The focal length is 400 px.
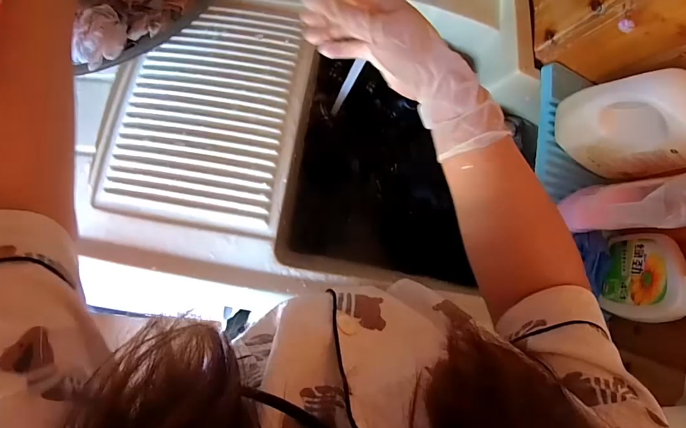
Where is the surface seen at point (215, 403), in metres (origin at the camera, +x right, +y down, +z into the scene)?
(-0.056, 0.084, 0.154)

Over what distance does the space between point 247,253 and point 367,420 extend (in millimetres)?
280

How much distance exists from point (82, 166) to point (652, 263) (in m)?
0.72

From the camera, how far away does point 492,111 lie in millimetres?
282

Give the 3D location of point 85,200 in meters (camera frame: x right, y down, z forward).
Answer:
(-0.311, -0.023, 0.405)

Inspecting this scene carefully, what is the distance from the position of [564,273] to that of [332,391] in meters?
0.20

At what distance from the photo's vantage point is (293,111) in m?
0.47

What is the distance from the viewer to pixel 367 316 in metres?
0.29

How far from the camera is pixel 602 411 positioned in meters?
0.17

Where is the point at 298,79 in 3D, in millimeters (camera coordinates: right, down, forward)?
(-54, -172, 480)

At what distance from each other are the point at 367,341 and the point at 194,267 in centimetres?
24.1

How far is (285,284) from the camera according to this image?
1.412 ft

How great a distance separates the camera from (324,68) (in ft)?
1.90

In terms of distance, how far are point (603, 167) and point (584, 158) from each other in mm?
30

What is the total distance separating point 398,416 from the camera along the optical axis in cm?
18.7

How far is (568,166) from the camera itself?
474 mm

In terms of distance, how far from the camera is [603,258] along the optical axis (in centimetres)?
46.6
